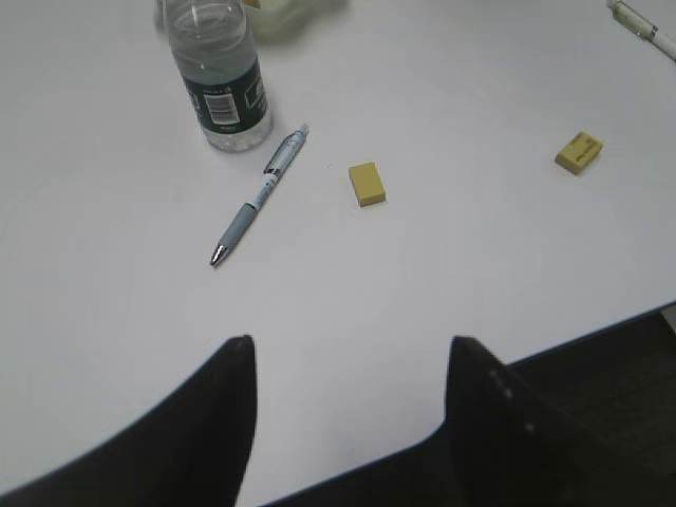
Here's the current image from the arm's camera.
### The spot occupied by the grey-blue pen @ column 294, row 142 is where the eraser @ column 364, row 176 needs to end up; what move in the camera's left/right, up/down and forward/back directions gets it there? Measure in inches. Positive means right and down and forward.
-2.3, -1.3, 1.1

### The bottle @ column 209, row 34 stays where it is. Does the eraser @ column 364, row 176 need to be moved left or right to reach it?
left

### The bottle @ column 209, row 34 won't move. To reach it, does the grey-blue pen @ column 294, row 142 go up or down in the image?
up

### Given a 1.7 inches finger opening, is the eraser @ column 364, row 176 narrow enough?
yep

